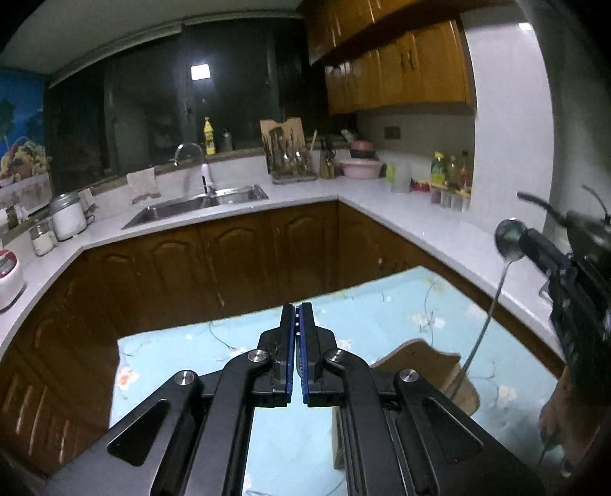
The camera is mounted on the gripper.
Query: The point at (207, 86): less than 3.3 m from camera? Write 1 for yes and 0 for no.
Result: 1
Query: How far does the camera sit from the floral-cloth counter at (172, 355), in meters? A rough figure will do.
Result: It's roughly 0.38 m from the lens.
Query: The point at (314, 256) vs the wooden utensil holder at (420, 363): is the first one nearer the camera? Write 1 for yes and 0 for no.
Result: 0
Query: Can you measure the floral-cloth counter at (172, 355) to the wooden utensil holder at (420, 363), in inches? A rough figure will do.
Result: I'd say 16 in.
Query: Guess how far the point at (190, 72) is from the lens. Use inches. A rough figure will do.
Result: I'd say 49 in.
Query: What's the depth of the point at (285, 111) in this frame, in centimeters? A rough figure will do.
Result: The camera is 153 cm from the point at (285, 111).
